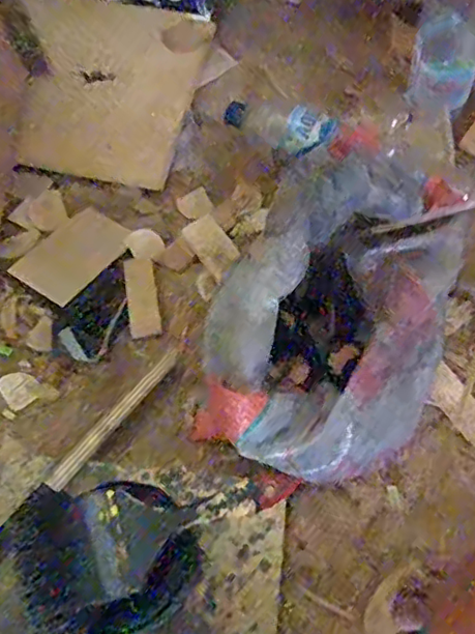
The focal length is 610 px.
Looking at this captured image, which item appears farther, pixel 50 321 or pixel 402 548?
pixel 50 321

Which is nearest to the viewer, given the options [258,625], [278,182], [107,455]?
[258,625]

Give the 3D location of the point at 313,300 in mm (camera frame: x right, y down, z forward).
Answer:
(84, -18, 671)

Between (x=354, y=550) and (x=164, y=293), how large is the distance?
355 millimetres

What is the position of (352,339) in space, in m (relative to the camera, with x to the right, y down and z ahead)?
(0.127, 0.024, 0.667)

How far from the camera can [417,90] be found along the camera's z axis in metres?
0.79

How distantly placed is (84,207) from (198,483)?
379mm

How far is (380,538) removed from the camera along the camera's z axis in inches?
24.45

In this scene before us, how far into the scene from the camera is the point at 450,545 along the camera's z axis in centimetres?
60.9

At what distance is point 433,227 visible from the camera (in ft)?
2.42

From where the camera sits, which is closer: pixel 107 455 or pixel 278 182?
pixel 107 455

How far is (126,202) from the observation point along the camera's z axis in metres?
0.79

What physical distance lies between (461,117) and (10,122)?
0.59 metres

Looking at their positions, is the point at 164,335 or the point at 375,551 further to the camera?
the point at 164,335

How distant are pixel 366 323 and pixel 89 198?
390 mm

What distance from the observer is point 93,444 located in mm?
668

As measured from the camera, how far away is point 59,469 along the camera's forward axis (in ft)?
2.16

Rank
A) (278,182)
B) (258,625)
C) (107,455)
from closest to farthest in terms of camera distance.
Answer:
1. (258,625)
2. (107,455)
3. (278,182)

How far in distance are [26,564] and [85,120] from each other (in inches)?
21.16

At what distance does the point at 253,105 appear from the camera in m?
0.80

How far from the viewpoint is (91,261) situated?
29.53 inches

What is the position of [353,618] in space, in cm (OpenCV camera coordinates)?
(11.3, 29.0, 59.7)

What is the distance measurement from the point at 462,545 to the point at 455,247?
1.115 ft
